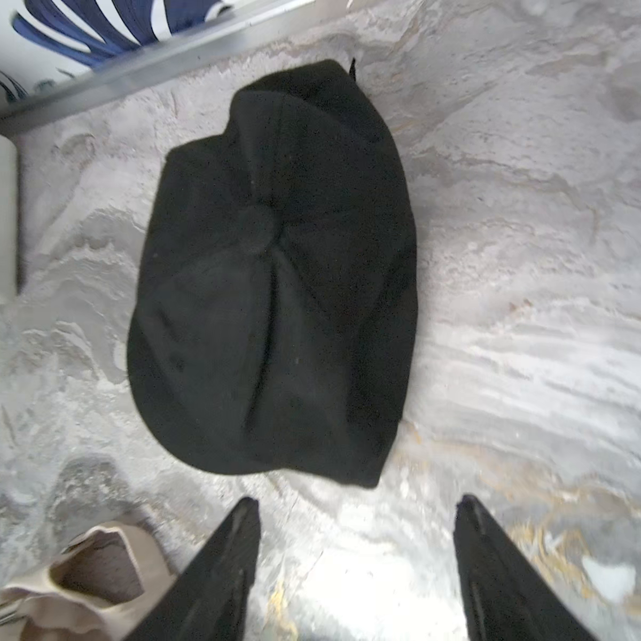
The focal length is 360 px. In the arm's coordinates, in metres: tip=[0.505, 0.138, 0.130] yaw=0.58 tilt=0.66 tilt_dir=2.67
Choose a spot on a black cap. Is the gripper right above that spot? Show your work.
Black cap: at (277, 310)
Where the gripper would land: (435, 430)
Error right in the picture ≈ -0.047 m
Error up in the picture ≈ 0.056 m
Picture right, in the arm's axes = (cos(yaw), sin(yaw)) = (cos(0.58), sin(0.58)) = (0.836, 0.548)
Picture up, in the arm's axes = (-sin(yaw), cos(yaw)) = (-0.548, 0.836)
Move = error right × picture right + error up × picture up = -0.047 × (0.836, 0.548) + 0.056 × (-0.548, 0.836) = (-0.070, 0.021) m
Goal = tip + move = (0.505, 0.138) + (-0.070, 0.021) = (0.435, 0.159) m
Length of the move = √((-0.070)² + 0.021²) = 0.073 m
Lined up (within 0.02 m)? 0.073 ≥ 0.02, so no
